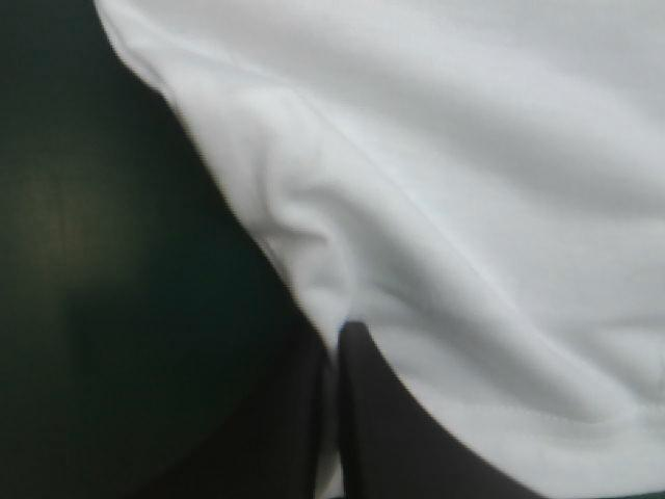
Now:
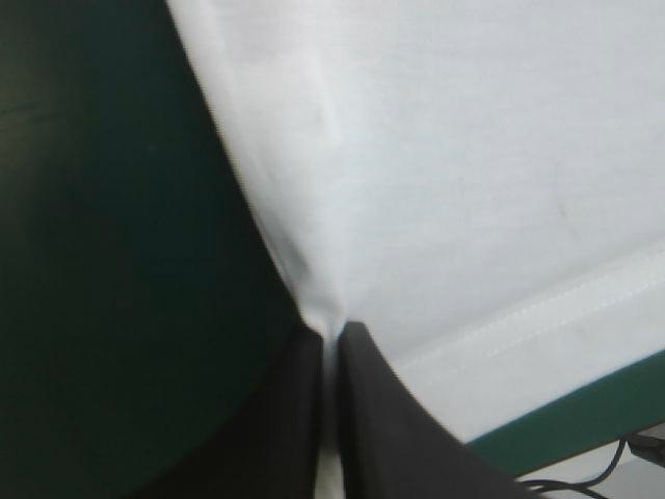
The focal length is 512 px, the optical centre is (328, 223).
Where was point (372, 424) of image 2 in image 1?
on the gripper
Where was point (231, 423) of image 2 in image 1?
on the gripper
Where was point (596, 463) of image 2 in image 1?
out of view
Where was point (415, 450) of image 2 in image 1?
on the gripper
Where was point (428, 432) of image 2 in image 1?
on the gripper
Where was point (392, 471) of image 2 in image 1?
on the gripper
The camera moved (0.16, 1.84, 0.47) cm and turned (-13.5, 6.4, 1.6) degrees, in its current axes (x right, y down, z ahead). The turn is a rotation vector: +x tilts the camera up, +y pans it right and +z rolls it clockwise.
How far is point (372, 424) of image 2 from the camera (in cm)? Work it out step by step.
In image 1: it moves with the camera, so can't triangulate
Depth: about 7.6 cm
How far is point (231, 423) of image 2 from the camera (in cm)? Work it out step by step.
In image 1: it moves with the camera, so can't triangulate
Depth: about 7.6 cm
